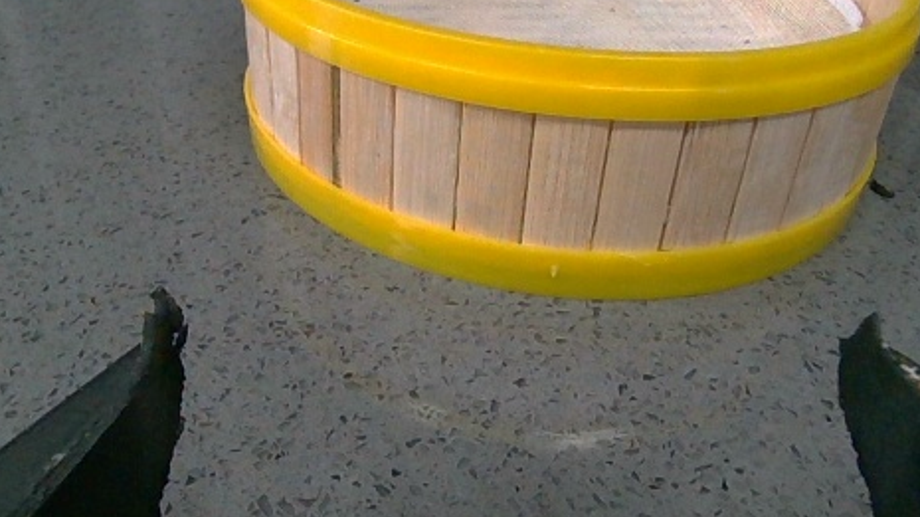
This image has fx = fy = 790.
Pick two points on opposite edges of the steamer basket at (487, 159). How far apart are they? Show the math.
True span ≈ 17.7 cm
Opposite edges: (247, 47), (880, 117)
Span in the image = √((880 - 247)² + (117 - 47)²) = 637 px
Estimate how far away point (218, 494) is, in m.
0.151
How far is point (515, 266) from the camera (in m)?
0.201
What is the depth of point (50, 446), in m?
0.075
